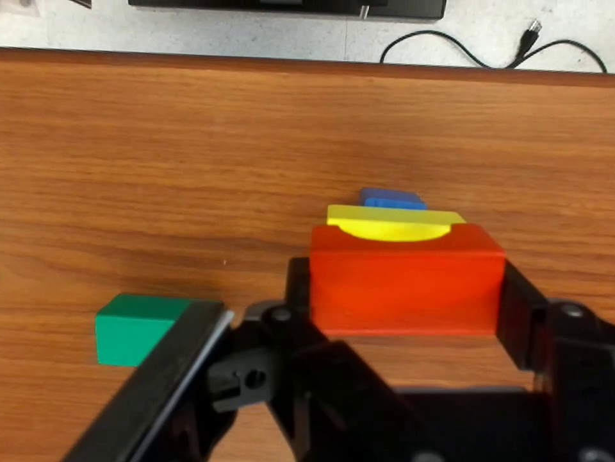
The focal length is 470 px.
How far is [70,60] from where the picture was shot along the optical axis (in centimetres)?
25.0

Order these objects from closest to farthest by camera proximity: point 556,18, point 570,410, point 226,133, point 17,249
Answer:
point 570,410
point 226,133
point 17,249
point 556,18

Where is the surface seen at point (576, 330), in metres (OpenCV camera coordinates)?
(0.065, 0.024, 0.112)

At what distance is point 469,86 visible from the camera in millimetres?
243

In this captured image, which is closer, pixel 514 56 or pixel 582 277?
pixel 582 277

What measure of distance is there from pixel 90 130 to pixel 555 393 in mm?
249

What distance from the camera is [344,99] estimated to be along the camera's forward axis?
24.6 centimetres

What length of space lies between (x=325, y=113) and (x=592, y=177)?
0.149m

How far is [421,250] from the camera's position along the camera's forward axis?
6.15 inches

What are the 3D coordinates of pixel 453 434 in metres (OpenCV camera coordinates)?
(0.026, 0.036, 0.083)

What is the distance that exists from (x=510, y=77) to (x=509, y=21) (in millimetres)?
852

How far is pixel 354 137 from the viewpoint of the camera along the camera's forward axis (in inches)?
9.85

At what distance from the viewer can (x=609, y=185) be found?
0.252 m

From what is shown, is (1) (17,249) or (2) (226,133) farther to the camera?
(1) (17,249)

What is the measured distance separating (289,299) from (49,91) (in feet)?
0.665

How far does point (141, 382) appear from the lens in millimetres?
96

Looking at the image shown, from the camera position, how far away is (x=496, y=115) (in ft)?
0.805
